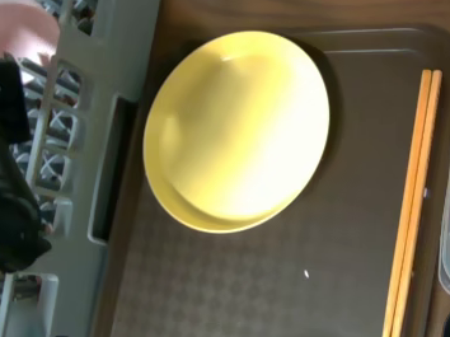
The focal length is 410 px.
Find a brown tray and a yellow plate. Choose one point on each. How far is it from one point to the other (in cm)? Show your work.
Brown tray: at (223, 327), depth: about 36.1 cm
Yellow plate: at (237, 127), depth: about 38.5 cm
Difference in the image plane: about 18.0 cm
Depth difference = 38.5 - 36.1 = 2.4 cm
Distance = sqrt(difference in the image plane^2 + depth difference^2) = sqrt(18.0^2 + 2.4^2) = 18.2 cm
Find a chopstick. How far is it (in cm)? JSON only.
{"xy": [426, 135], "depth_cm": 31.5}
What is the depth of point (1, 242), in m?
0.215
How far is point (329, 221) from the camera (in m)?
0.338
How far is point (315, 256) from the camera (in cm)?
33.8
